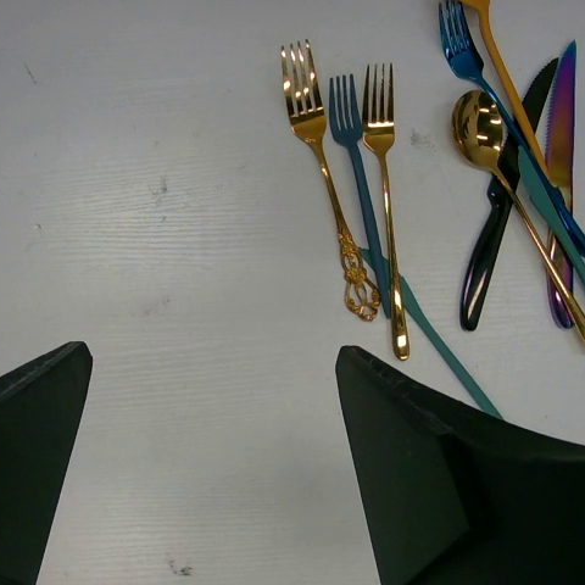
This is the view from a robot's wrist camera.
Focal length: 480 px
**Does the blue fork near (458,34) appear on the right-hand side relative to the gripper? Reply YES or NO.**
YES

**From the jaws, how far left or right is the gold spoon near (479,121)? Roughly is fine.**
Approximately 7 inches right.

**Tell me whether the ornate gold fork near (302,85) sits left of the fingers. Reply YES or NO.**
NO

**Determine if the end effector, advanced 6 inches along its pointing direction, would still be short of the purple-iridescent knife near (564,110). Reply YES or NO.**
YES

**Is the teal fork near (358,183) leftwards compared to the claw? Reply YES or NO.**
NO

**Distance of the plain gold fork near (390,219) from the gripper fingertips? Roughly is fine.**
It's 10 inches.

**What distance is the ornate gold fork near (302,85) from the camera at? Roughly is fine.**
Roughly 14 inches.

**to reach the purple-iridescent knife near (564,110) do the jaws go right? Reply YES or NO.**
YES

